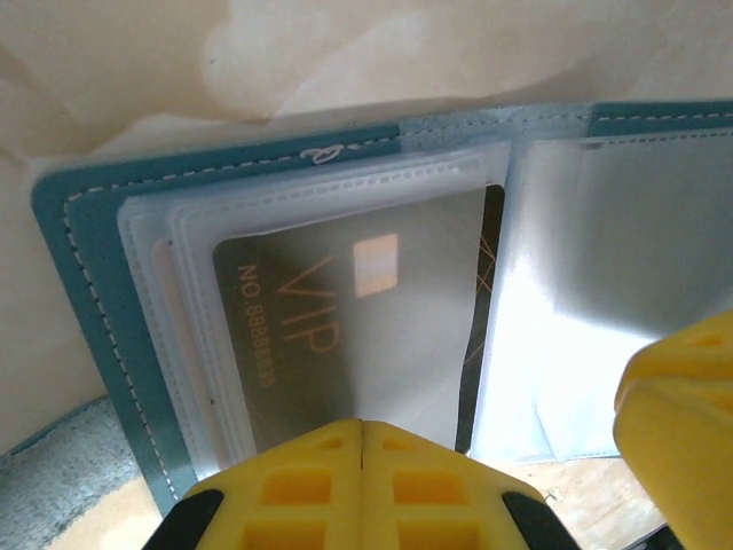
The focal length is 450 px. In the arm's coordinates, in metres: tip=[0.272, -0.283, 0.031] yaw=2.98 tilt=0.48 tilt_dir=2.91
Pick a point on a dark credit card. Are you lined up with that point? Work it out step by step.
Dark credit card: pixel (345, 332)
Where the gripper would land: (347, 420)
Offset right in the picture ≈ 0.000 m
Offset up in the picture ≈ 0.023 m
Picture right, in the arm's axes = (cos(yaw), sin(yaw)) = (cos(2.98), sin(2.98)) = (-0.987, 0.161)
Picture up, in the arm's axes = (-sin(yaw), cos(yaw)) = (-0.161, -0.987)
Move = offset right × picture right + offset up × picture up = 0.000 × (-0.987, 0.161) + 0.023 × (-0.161, -0.987) = (-0.004, -0.023) m
Target = tip + move = (0.272, -0.283) + (-0.004, -0.023) = (0.268, -0.306) m
Distance to move = √((-0.004)² + (-0.023)²) = 0.023 m
Lined up (within 0.02 m)? 0.023 ≥ 0.02, so no
